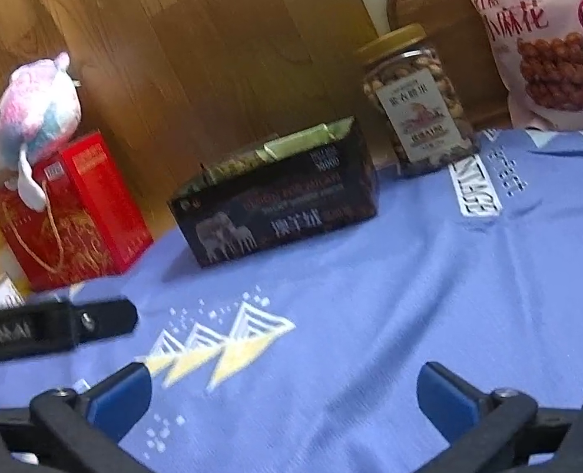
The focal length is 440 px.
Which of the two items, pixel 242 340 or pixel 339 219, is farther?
pixel 339 219

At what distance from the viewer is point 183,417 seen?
0.264 metres

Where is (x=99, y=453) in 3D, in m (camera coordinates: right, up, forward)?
(-0.032, -0.036, 0.062)

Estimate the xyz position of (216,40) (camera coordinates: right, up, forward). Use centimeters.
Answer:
(-9.7, 25.9, 53.2)

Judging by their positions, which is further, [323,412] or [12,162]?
[12,162]

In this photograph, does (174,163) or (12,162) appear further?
(174,163)

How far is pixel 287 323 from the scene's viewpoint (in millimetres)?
312

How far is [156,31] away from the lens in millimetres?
538

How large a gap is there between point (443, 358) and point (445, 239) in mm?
107

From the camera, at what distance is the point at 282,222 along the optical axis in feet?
1.428

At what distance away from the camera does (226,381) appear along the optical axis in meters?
0.283

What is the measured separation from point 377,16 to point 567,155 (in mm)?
291

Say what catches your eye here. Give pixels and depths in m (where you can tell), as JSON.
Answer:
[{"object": "red gift bag", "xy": [70, 212], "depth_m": 0.554}, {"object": "pink snack bag", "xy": [577, 21], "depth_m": 0.314}, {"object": "clear nut jar", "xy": [418, 100]}, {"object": "dark tin box", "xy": [282, 206], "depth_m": 0.429}]

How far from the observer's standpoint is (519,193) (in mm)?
321

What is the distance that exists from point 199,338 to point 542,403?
0.260 metres

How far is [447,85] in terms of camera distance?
426 mm

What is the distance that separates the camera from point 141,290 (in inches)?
18.85

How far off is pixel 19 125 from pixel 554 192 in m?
0.601
